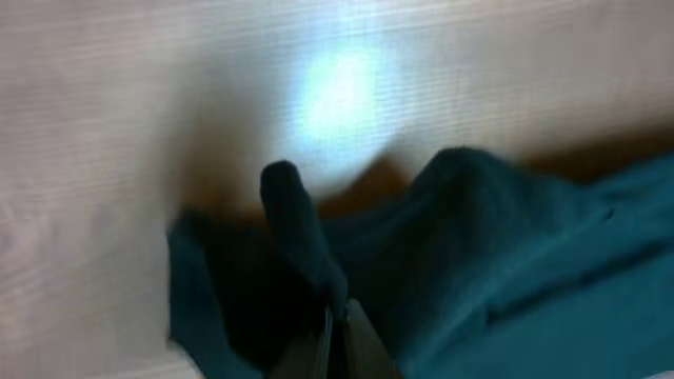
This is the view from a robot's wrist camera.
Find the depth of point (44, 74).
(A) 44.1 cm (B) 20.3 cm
B
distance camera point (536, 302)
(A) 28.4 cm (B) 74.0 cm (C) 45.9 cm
A
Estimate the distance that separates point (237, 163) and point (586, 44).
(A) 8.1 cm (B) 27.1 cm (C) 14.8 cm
B
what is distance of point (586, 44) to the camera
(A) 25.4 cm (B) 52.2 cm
A
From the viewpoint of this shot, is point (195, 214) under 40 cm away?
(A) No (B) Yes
B
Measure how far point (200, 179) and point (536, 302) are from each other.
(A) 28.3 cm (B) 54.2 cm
A
